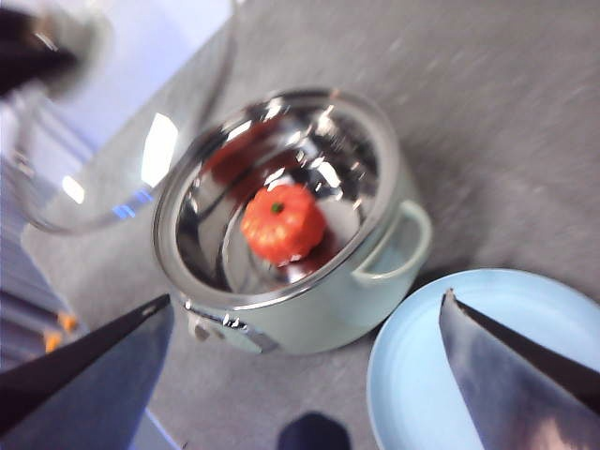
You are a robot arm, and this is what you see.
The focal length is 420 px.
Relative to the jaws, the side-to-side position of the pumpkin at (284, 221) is two centimetres left.
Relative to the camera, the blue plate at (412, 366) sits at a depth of thirty-seven centimetres.
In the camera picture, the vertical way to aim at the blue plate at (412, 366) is down.
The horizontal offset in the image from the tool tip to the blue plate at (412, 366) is nine centimetres right.
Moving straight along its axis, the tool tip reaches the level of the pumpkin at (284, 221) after twenty-five centimetres.
